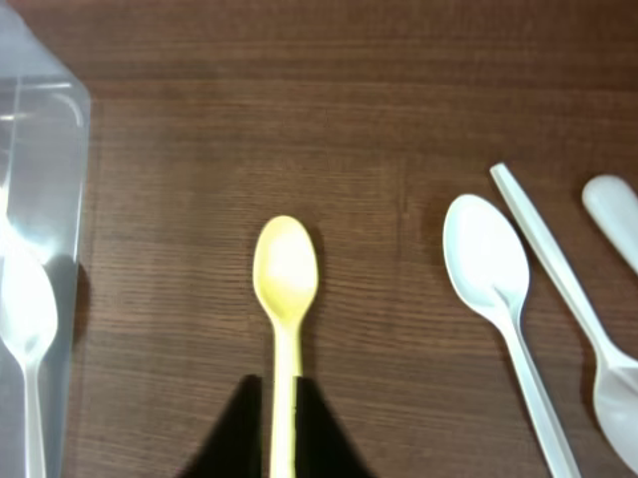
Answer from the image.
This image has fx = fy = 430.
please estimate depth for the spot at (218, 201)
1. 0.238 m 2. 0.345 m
1
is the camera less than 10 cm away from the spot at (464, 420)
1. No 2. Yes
1
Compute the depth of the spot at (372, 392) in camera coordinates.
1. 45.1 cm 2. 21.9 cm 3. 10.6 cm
2
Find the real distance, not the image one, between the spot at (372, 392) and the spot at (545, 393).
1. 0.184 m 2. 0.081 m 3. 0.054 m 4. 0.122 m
2
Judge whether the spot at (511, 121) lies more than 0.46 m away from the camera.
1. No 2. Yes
1
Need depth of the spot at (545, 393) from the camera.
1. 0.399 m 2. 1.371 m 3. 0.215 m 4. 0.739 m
3
